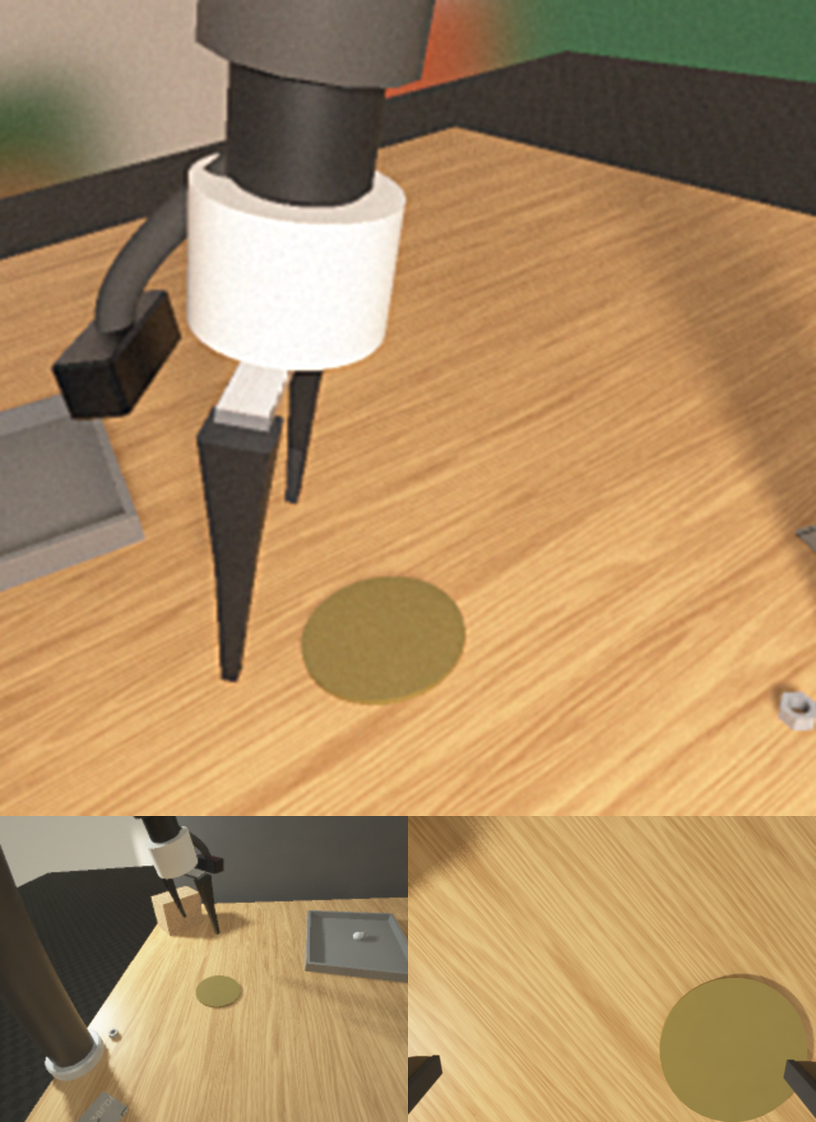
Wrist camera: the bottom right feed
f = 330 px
The 3D distance between the coaster at [731, 1049] and the surface at [519, 1026] comes to 5.5 in.
distance from the surface at [703, 950] to the surface at [600, 927] is roughly 2.7 in
From the viewpoint of this photo, the surface at [446, 836] is 8.5 in away.
By my estimate, the coaster at [731, 1049] is 8.4 in from the camera.
The camera is separated from the surface at [706, 1114] by 8.5 in.
